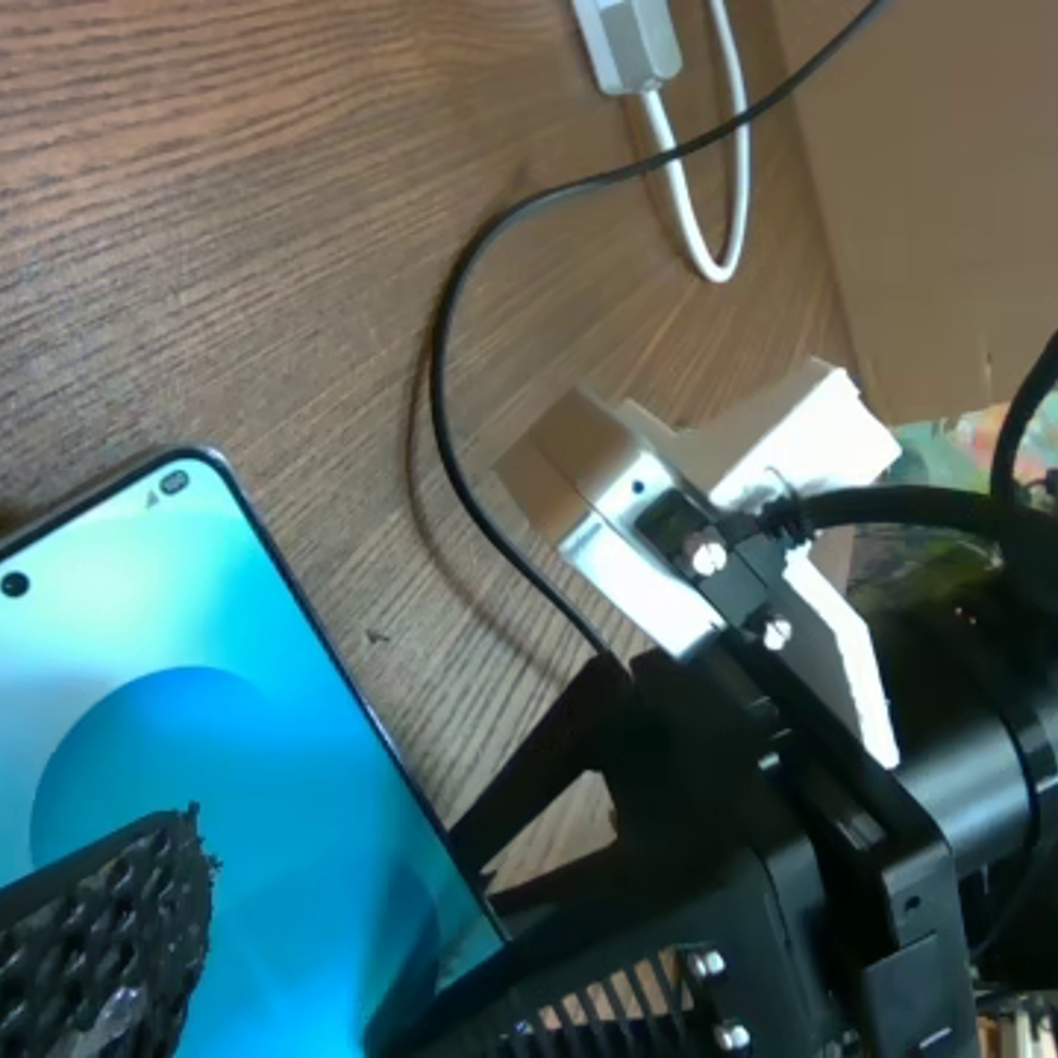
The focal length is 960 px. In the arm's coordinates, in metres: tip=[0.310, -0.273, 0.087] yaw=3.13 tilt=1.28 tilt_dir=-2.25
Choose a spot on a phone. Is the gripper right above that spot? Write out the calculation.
Phone: pixel (92, 686)
Where the gripper would land: (14, 879)
Error right in the image ~ -0.002 m
Error up in the image ~ 0.027 m
Image right, in the arm's axes = (cos(yaw), sin(yaw)) = (cos(3.13), sin(3.13)) = (-1.000, 0.012)
Image up, in the arm's axes = (-sin(yaw), cos(yaw)) = (-0.012, -1.000)
Move = error right * image right + error up * image up = -0.002 * (-1.000, 0.012) + 0.027 * (-0.012, -1.000) = (0.002, -0.027) m
Target = tip + move = (0.310, -0.273) + (0.002, -0.027) = (0.312, -0.300) m
Distance to move = sqrt(0.002**2 + (-0.027)**2) = 0.027 m
Lined up (within 0.02 m)? 0.027 >= 0.02, so no
